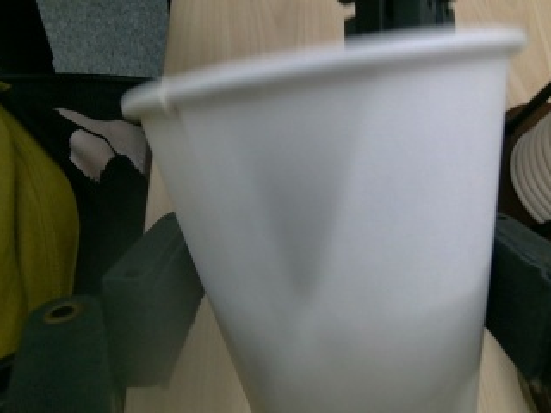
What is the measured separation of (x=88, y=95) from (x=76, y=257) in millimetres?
202

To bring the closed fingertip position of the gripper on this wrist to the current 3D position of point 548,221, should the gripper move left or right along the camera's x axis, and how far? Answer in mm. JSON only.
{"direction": "right", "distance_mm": 122}

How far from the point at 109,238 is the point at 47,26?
1020 millimetres

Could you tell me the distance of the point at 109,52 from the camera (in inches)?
39.15

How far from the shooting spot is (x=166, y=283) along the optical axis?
0.238 ft

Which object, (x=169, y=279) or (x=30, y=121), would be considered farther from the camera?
(x=30, y=121)

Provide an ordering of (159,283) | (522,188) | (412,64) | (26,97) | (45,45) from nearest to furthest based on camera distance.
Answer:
(412,64), (159,283), (522,188), (26,97), (45,45)

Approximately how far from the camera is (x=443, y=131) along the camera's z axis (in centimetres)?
4.9

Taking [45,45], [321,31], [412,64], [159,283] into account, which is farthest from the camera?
[45,45]

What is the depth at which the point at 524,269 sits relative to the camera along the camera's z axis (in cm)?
6.7

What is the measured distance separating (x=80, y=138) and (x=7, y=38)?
216 mm

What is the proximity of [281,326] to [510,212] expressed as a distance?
18.3 centimetres

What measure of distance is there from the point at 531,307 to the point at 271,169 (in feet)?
0.18

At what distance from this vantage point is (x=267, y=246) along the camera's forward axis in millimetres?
56

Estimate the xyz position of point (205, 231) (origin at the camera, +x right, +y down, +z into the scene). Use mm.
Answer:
(-11, 4, 61)

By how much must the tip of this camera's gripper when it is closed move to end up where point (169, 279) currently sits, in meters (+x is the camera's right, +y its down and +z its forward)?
(-0.036, 0.008, -0.038)

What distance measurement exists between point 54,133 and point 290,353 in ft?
0.86

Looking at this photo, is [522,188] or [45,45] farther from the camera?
[45,45]

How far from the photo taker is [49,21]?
3.328ft

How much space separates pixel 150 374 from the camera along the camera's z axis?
7.2 cm

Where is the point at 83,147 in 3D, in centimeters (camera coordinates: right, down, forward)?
(-12.9, -4.0, 26.1)

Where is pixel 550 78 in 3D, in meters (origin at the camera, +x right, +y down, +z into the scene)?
(0.191, -0.089, 0.247)

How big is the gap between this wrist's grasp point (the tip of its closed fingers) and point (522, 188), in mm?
141

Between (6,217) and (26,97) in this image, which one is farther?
(26,97)

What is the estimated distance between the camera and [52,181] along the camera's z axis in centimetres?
24.3

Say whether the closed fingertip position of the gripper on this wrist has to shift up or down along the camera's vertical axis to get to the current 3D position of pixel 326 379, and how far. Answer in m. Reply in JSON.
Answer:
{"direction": "down", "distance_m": 0.023}

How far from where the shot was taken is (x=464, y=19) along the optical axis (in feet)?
0.86
